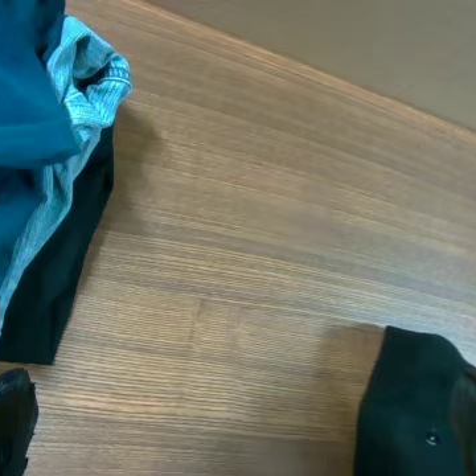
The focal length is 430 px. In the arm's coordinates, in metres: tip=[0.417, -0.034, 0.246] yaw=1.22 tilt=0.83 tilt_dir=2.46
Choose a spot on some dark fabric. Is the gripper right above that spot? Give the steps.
Dark fabric: at (39, 311)
Spot straight below the gripper: (128, 380)
Gap right in the picture ≈ -0.066 m
Gap up in the picture ≈ 0.045 m
Picture right, in the arm's axes = (cos(yaw), sin(yaw)) = (cos(1.22), sin(1.22)) = (0.344, 0.939)
Picture up, in the arm's axes = (-sin(yaw), cos(yaw)) = (-0.939, 0.344)
Move = gap right × picture right + gap up × picture up = -0.066 × (0.344, 0.939) + 0.045 × (-0.939, 0.344) = (-0.065, -0.046) m
Goal = tip + move = (0.417, -0.034) + (-0.065, -0.046) = (0.352, -0.080) m
Distance to move = √((-0.065)² + (-0.046)²) = 0.080 m
Lined up (within 0.02 m)? 0.080 ≥ 0.02, so no
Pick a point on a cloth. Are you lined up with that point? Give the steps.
Cloth: at (89, 70)
Spot straight below the gripper: (128, 380)
Gap right in the picture ≈ -0.053 m
Gap up in the picture ≈ 0.201 m
Picture right, in the arm's axes = (cos(yaw), sin(yaw)) = (cos(1.22), sin(1.22)) = (0.344, 0.939)
Picture up, in the arm's axes = (-sin(yaw), cos(yaw)) = (-0.939, 0.344)
Move = gap right × picture right + gap up × picture up = -0.053 × (0.344, 0.939) + 0.201 × (-0.939, 0.344) = (-0.207, 0.019) m
Goal = tip + move = (0.417, -0.034) + (-0.207, 0.019) = (0.210, -0.015) m
Distance to move = √((-0.207)² + 0.019²) = 0.208 m
Lined up (within 0.02 m)? 0.208 ≥ 0.02, so no
